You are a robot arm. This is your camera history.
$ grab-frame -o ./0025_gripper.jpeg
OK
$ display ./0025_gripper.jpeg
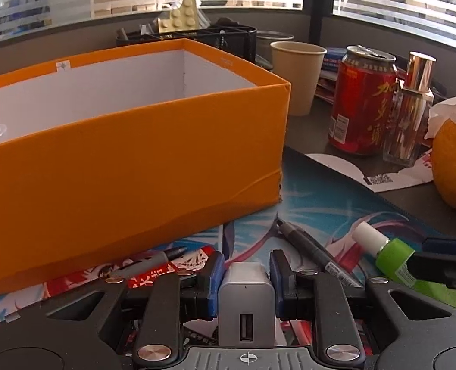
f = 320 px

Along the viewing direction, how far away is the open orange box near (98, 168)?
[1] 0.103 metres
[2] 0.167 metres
[2]
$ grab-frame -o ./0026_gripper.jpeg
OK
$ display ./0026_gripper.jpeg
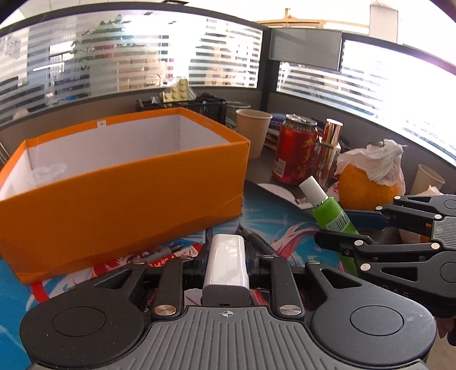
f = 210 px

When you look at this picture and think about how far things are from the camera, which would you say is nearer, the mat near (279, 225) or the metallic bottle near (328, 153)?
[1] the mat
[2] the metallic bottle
[1]
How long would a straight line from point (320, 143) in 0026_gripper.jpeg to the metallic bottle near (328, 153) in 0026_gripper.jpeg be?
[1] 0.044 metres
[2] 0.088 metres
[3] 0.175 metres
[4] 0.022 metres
[4]
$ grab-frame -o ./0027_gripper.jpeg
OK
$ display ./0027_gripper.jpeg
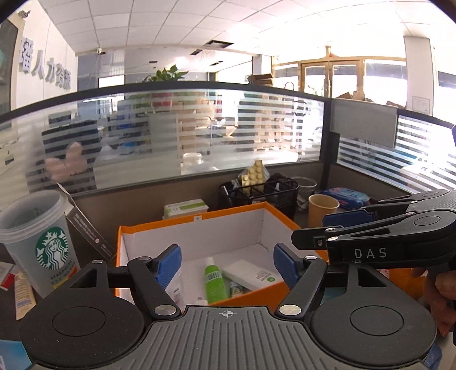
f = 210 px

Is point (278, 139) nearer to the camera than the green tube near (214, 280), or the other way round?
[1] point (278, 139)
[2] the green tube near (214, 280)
[2]
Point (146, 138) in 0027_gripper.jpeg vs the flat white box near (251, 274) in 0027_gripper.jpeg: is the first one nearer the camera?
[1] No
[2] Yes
[1]
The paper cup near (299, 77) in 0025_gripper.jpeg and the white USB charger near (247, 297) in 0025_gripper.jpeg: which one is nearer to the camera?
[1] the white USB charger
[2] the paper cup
[1]
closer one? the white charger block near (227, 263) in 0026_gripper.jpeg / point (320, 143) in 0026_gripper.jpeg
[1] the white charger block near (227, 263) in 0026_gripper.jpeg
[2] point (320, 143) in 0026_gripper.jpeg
[1]
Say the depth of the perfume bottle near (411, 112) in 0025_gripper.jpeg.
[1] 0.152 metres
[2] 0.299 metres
[2]
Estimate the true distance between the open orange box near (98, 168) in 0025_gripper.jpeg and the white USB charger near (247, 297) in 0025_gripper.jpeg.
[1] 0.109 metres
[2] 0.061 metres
[1]
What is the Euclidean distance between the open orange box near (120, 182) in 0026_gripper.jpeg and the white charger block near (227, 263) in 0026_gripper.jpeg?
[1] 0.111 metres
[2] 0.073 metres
[1]
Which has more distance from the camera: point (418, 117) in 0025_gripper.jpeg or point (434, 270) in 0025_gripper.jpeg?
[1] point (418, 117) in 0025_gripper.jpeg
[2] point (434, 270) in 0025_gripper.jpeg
[1]
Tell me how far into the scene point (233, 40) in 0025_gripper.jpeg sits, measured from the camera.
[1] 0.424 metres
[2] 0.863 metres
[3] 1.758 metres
[1]
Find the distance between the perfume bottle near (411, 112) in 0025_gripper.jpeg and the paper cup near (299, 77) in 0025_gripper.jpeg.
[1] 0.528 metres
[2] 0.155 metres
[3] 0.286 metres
[2]
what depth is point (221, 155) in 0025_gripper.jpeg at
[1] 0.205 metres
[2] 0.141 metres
[1]
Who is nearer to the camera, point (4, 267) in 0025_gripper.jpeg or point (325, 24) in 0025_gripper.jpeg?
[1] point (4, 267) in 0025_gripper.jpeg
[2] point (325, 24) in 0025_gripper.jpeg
[1]
